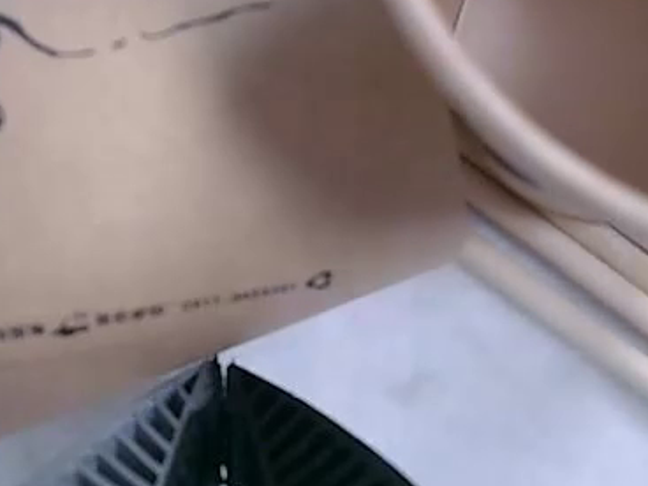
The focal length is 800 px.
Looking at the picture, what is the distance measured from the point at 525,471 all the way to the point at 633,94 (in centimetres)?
6.6

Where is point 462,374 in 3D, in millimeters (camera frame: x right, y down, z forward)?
(24, 23, 142)

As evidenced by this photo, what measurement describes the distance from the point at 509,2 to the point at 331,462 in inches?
3.32

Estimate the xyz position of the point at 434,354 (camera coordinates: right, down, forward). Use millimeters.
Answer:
(19, 20, 143)

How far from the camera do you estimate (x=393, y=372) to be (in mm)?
143

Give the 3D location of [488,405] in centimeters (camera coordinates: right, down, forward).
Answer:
(2.8, 2.8, 14.2)

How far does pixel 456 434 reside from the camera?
14.2 cm

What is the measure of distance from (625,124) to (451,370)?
0.051 metres

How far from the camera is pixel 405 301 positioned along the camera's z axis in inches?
5.68

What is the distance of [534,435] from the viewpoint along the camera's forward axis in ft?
0.462

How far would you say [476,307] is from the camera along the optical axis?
0.469 ft

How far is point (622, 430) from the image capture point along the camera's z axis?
0.140 m

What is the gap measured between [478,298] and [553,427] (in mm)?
25

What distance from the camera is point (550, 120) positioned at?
0.456 ft

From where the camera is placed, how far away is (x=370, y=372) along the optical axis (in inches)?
5.64

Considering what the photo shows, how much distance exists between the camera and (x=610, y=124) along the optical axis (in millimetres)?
139
